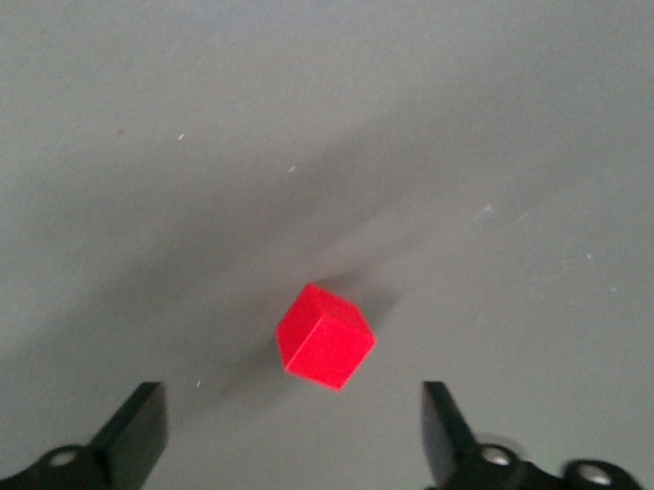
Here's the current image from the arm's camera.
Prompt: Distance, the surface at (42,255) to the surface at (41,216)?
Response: Somewhere around 1.8 centimeters.

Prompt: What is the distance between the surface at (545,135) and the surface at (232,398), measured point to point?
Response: 22.1 centimeters or so.

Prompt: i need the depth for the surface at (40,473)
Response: Depth: 10.1 centimeters.

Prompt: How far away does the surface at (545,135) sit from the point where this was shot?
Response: About 24.5 centimeters from the camera.

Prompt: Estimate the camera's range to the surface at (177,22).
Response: The depth is 18.3 centimeters.

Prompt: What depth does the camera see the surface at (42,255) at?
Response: The depth is 20.4 centimeters.

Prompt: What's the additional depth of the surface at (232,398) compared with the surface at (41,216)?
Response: It's 6.2 centimeters deeper.

